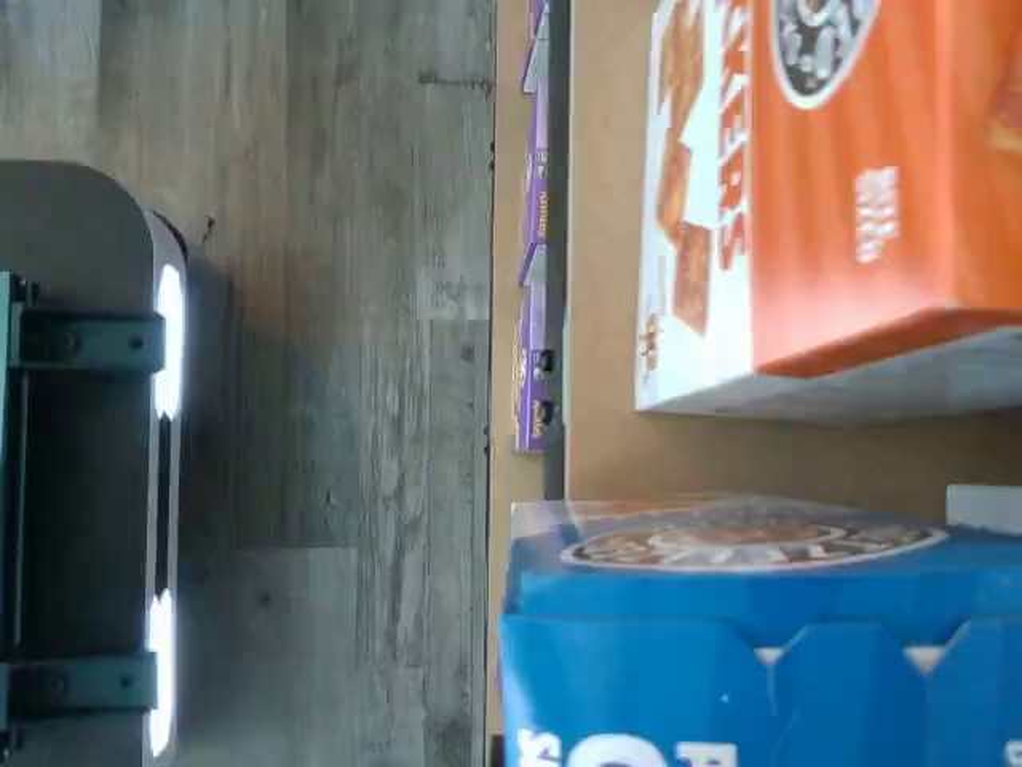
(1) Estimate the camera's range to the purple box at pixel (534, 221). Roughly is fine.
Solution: 0.79 m
